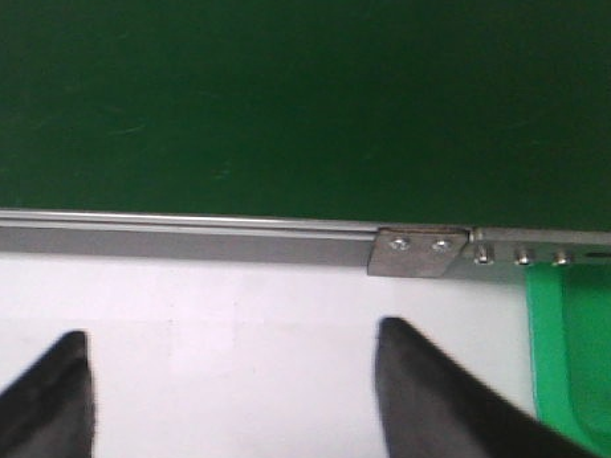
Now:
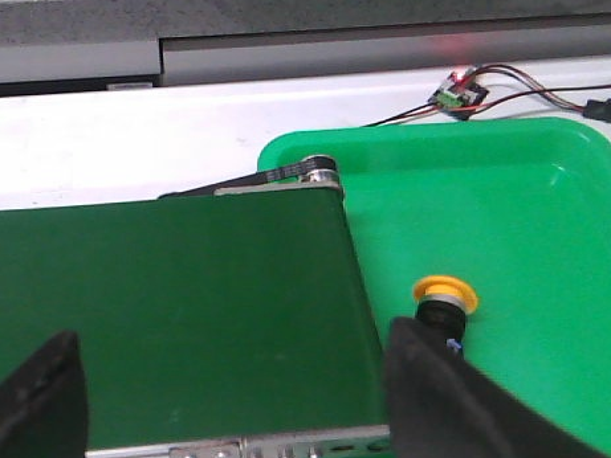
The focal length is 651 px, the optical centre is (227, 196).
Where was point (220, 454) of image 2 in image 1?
[441, 242]
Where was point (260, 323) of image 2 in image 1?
[509, 87]
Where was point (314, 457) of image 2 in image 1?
[563, 260]
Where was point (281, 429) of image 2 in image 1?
[526, 223]
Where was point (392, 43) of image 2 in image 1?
out of view
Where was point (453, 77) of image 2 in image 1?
out of view
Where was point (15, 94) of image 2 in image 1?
out of view
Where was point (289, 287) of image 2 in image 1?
[554, 43]
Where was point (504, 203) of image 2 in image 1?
out of view
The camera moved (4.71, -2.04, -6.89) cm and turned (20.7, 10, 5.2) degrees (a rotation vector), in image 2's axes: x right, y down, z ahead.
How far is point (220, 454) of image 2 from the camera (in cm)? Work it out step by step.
Match in image 1: (441, 242)
Lens distortion: small
With the camera's turn undone = (441, 242) rotated by (-20.7, -10, -5.2) degrees = (348, 472)
Disparity in x = 348 - 220 = 128 px
Pixels from centre = 348 - 227 = 121 px
Depth = (focal length * move right - pixels from centre * move ahead) / disparity = (651 * 4.71 - 121 * (-6.89)) / 128 = (3066.21 - (-833.69)) / 128 = 3899.9 / 128 = 30.5 cm
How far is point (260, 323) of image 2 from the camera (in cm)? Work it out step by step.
Match in image 1: (509, 87)
Lens distortion: small
With the camera's turn undone = (509, 87) rotated by (-20.7, -10, -5.2) degrees = (382, 306)
Disparity in x = 382 - 260 = 122 px
Pixels from centre = 382 - 227 = 155 px
Depth = (focal length * move right - pixels from centre * move ahead) / disparity = (651 * 4.71 - 155 * (-6.89)) / 122 = (3066.21 - (-1067.95)) / 122 = 4134.16 / 122 = 33.9 cm
